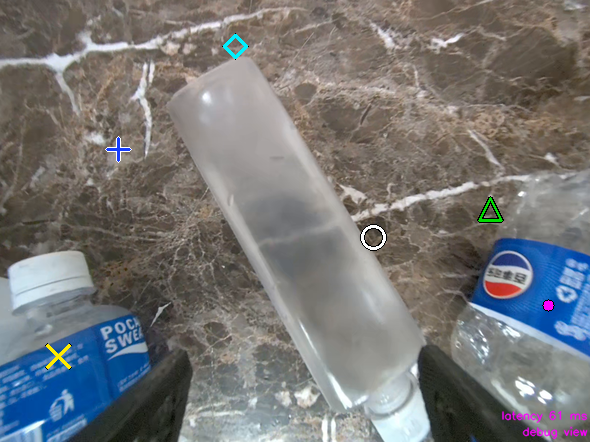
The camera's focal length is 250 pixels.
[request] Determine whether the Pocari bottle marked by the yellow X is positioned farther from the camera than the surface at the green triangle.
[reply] No.
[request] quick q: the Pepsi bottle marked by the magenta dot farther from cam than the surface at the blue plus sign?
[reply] No.
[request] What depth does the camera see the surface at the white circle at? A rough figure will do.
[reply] Close to 18 centimetres.
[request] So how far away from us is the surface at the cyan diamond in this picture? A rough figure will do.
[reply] 20 centimetres, roughly.
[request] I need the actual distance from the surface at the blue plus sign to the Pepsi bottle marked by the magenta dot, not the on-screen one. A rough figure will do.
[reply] Looks like 28 centimetres.
